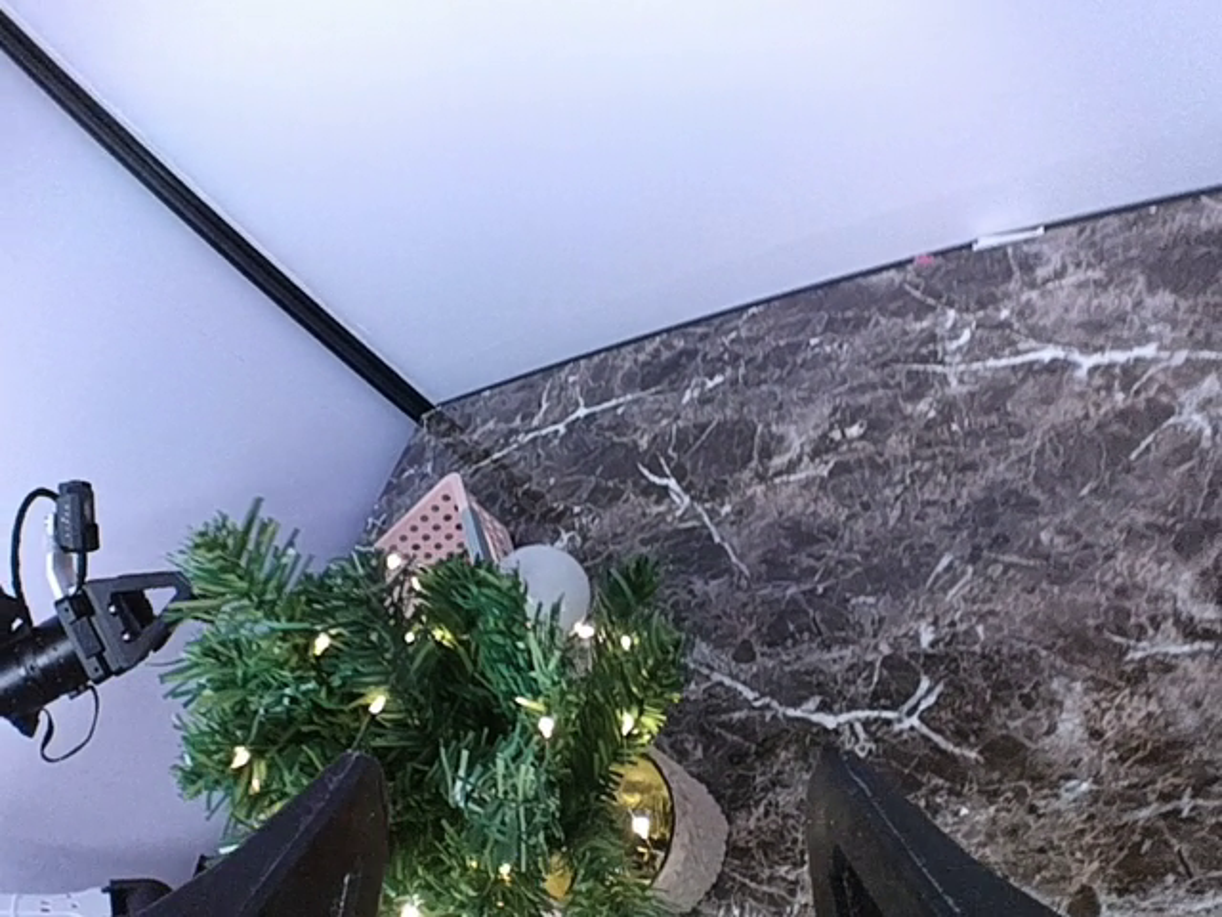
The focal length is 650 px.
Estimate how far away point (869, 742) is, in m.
0.301
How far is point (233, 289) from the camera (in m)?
0.794
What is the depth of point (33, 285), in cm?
57.3
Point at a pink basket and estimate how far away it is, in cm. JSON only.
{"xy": [434, 539], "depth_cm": 60.5}
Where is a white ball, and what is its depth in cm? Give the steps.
Pixel: (554, 577)
Edges: (526, 547), (579, 622)
Size in the image = √((579 − 526)² + (622 − 547)²) = 92 px
Real size ≈ 4.3 cm
Depth = focal length × real size / size in the image = 650 × 4.3 / 92 = 30.4 cm
